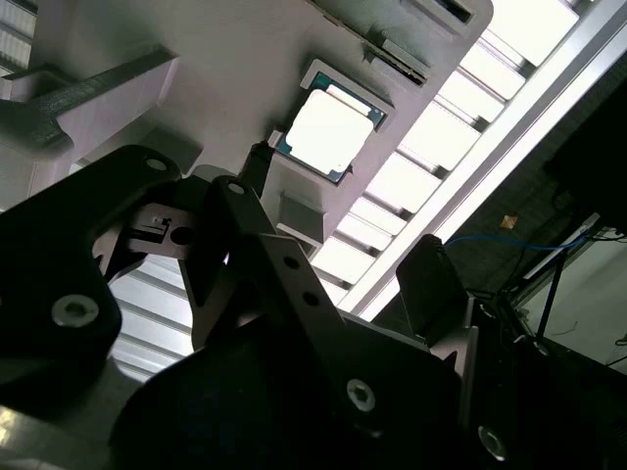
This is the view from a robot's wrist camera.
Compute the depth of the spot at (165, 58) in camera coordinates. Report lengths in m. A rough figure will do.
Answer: From where the picture was taken, the spot at (165, 58) is about 0.21 meters away.
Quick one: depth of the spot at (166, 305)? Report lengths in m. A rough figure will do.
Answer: The range from the camera to the spot at (166, 305) is 0.34 meters.
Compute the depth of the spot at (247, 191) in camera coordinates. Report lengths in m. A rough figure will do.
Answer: The range from the camera to the spot at (247, 191) is 0.12 meters.
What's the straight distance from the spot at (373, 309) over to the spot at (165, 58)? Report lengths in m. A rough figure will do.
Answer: The vector from the spot at (373, 309) to the spot at (165, 58) has a length of 0.24 meters.
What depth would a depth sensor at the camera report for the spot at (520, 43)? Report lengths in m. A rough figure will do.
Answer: The z-distance from the camera to the spot at (520, 43) is 0.22 meters.
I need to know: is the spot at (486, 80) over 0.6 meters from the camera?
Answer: no
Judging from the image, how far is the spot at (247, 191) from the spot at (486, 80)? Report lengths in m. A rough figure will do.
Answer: Straight-line distance, the spot at (247, 191) to the spot at (486, 80): 0.19 meters.
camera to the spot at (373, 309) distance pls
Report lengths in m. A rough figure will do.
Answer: Relative to the camera, the spot at (373, 309) sits at a depth of 0.34 meters.
